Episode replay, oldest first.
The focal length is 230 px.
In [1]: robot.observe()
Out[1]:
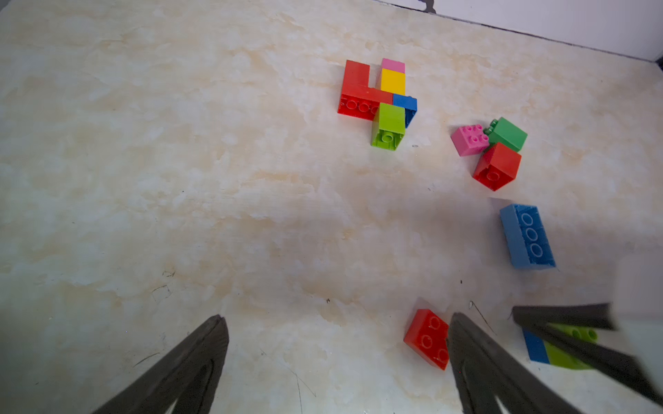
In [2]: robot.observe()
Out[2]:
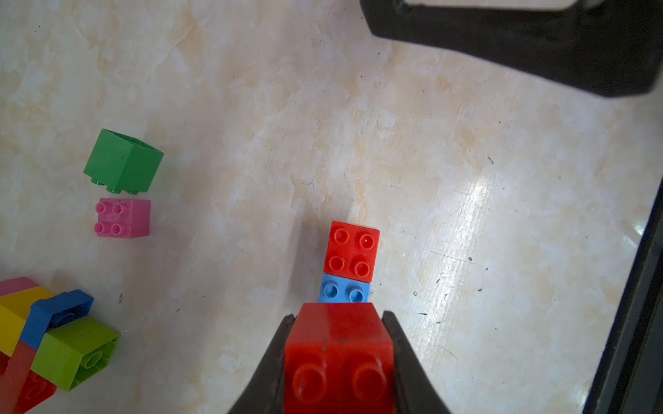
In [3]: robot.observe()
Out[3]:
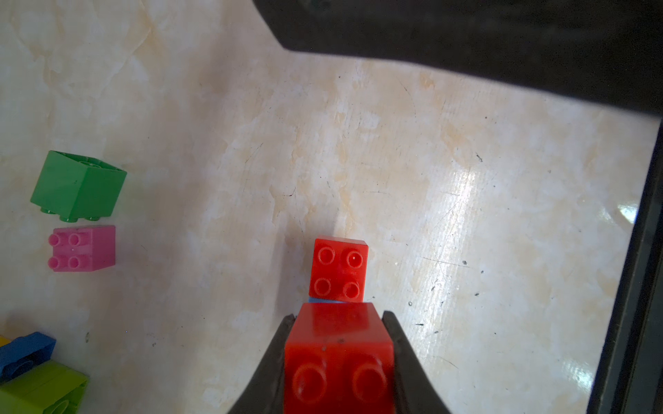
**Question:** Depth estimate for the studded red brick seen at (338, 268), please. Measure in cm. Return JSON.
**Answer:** {"value_cm": 13.5}

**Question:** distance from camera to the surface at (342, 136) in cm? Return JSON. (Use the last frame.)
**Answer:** {"value_cm": 19.5}

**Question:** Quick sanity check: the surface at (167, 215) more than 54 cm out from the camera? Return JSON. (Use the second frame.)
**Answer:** {"value": false}

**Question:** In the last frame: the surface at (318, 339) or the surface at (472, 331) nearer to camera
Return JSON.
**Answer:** {"value": "surface at (318, 339)"}

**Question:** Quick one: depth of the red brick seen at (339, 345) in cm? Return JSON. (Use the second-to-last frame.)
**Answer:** {"value_cm": 6.6}

